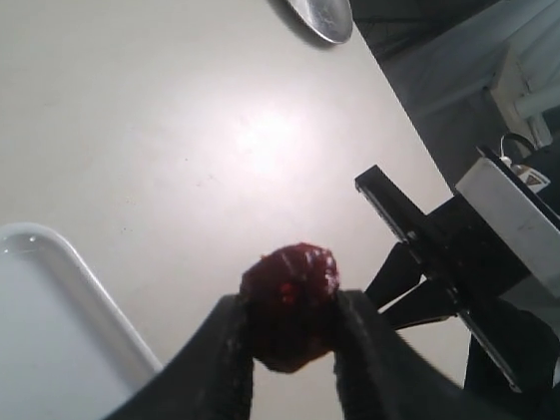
Please determine how far apart the spot at x=510, y=63 and the round metal dish located at x=315, y=5 are. No need to be exact.
Answer:
about 2267 millimeters
Which is closest to the camera between the round metal dish located at x=315, y=5 and the spot at x=36, y=50?
Answer:
the spot at x=36, y=50
Out of the spot at x=296, y=395 and the spot at x=510, y=63, which one is the farther away?
Answer:
the spot at x=510, y=63
Compute the depth of the spot at x=246, y=381 in camera coordinates. No need to be exact.
Answer:
about 108 millimeters
Which object lies further away from the lens, the spot at x=140, y=37 or the spot at x=166, y=408?
Answer:
the spot at x=140, y=37
Please tell me the depth of the spot at x=337, y=180 as seen from the camera. No need to be exact.
Answer:
about 596 millimeters
How far does the spot at x=246, y=381 sit from the spot at x=296, y=395? No need to be exact.
Answer:
about 323 millimeters
